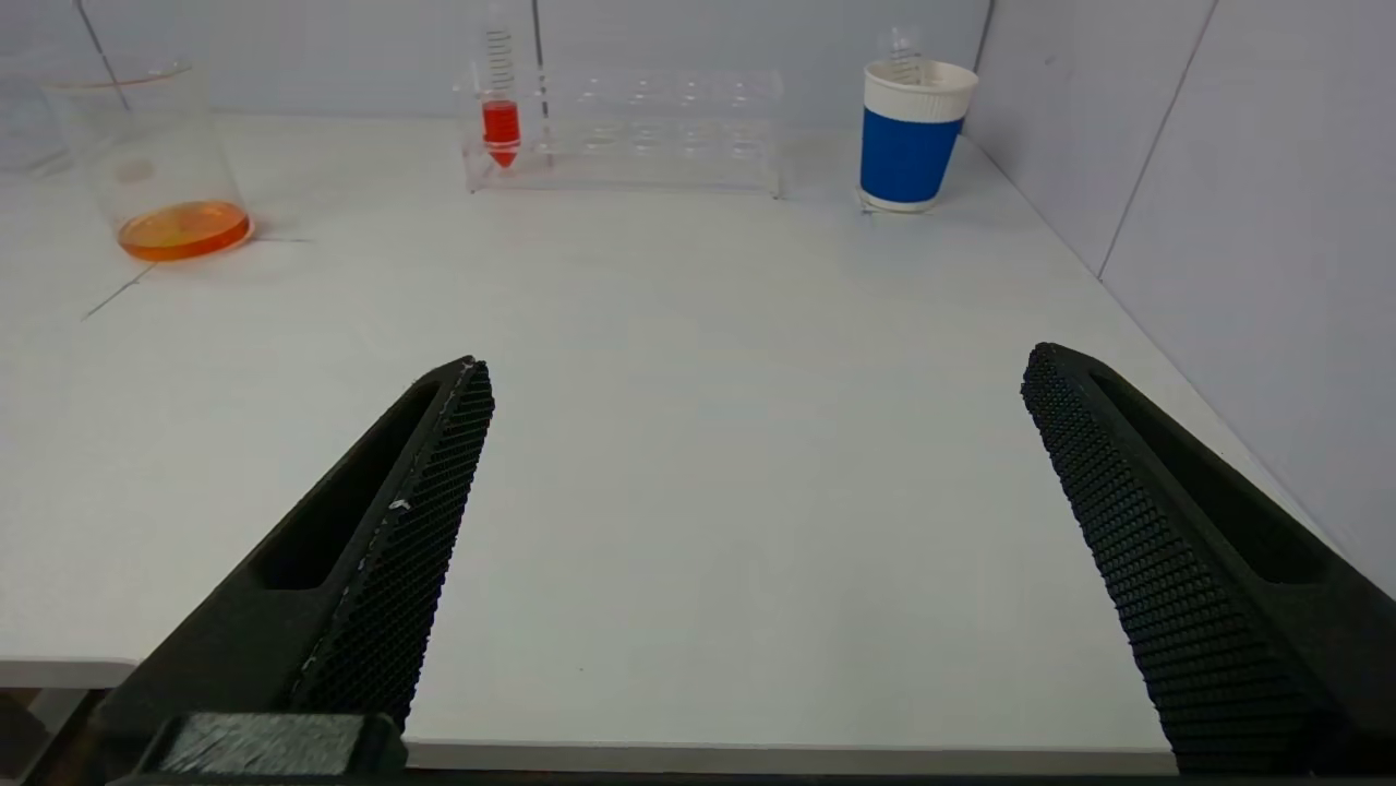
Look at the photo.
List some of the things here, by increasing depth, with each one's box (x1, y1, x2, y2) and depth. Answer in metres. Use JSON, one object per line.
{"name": "clear plastic cup", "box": [44, 55, 253, 262], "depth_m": 0.390}
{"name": "blue and white paper cup", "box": [861, 60, 978, 212], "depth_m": 0.482}
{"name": "clear plastic tube", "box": [481, 4, 521, 168], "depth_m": 0.524}
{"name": "clear test tube rack", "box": [458, 24, 782, 198], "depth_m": 0.545}
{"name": "clear plastic tube", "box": [881, 26, 923, 85], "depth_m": 0.636}

